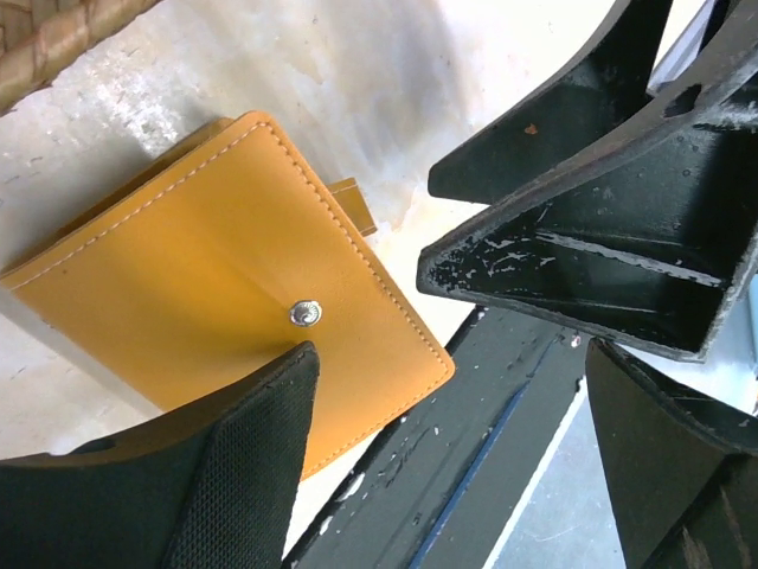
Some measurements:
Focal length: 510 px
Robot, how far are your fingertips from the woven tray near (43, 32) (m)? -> About 0.112 m
